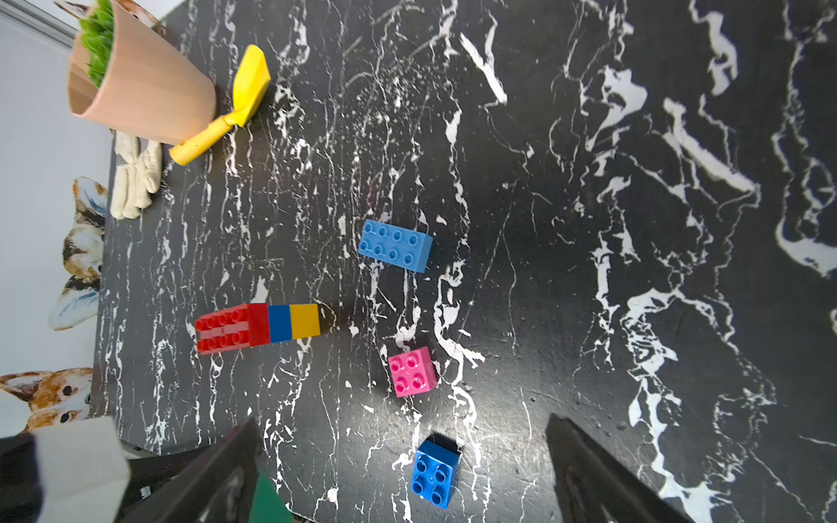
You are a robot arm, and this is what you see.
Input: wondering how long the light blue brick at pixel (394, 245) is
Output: 67 mm
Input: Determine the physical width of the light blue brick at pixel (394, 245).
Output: 31 mm
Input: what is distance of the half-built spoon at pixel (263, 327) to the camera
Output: 239 mm
